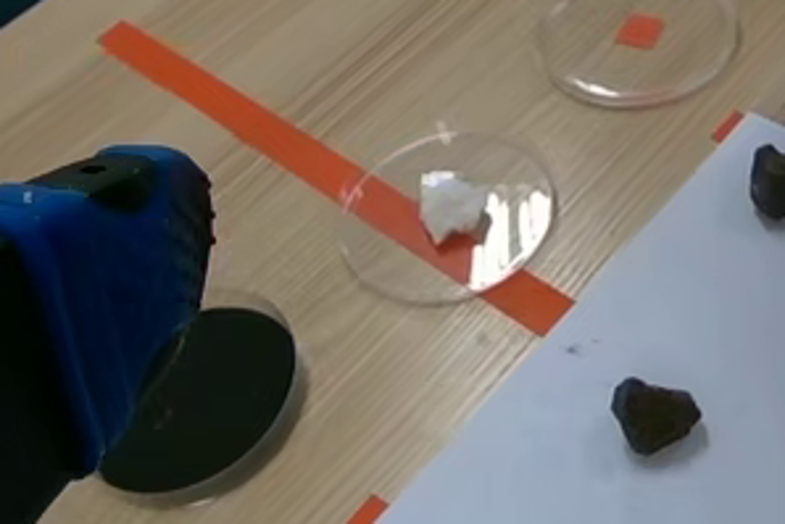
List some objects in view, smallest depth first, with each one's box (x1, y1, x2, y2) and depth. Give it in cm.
1. dark rock: [611, 377, 701, 456], 33.6 cm
2. black round disc: [100, 308, 300, 500], 38.5 cm
3. white chunk: [419, 171, 487, 245], 41.7 cm
4. clear petri dish: [340, 132, 558, 305], 42.8 cm

